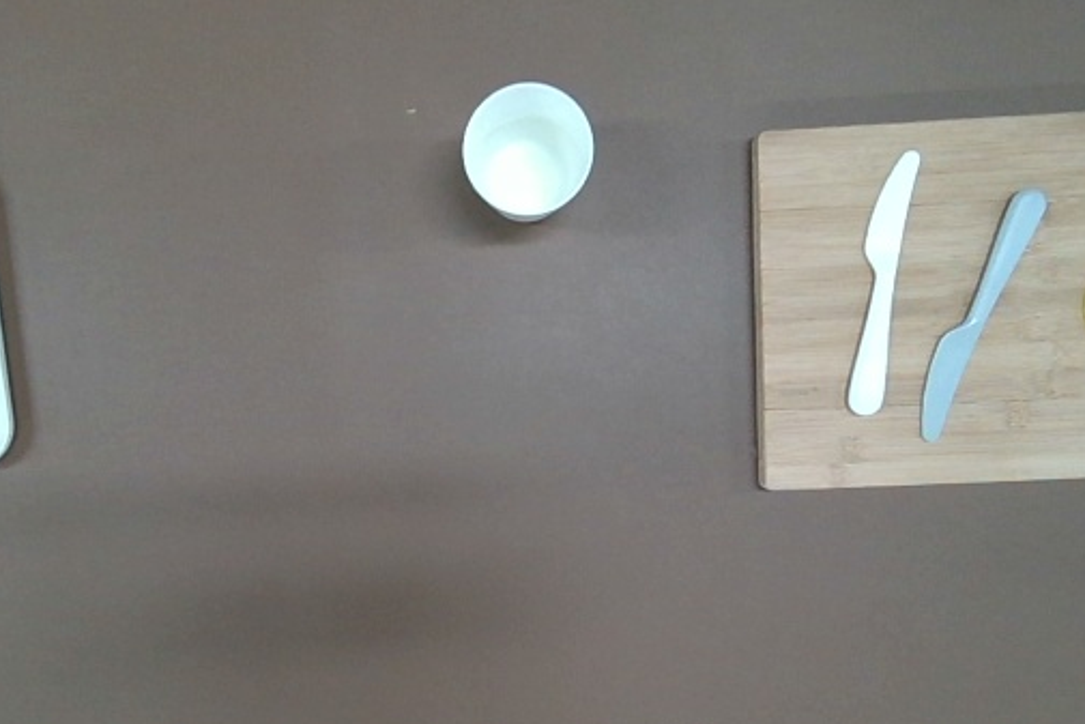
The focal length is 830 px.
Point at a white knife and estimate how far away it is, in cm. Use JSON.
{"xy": [890, 211], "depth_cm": 54.2}
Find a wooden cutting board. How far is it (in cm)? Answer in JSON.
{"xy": [1053, 404], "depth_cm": 55.0}
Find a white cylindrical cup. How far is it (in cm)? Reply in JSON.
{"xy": [527, 140], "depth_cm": 55.5}
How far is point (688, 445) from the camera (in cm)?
57.4
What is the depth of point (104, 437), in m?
0.59
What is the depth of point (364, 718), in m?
0.60
